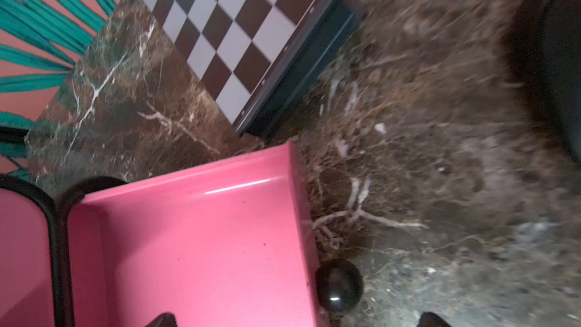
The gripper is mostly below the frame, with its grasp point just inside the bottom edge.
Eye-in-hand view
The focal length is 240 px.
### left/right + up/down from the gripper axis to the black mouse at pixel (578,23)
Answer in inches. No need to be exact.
right 5 and up 4

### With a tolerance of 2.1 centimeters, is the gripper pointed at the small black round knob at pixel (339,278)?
no

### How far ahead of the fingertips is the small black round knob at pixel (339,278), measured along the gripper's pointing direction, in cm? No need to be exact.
4

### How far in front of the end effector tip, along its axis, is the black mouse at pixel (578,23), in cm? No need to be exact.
7

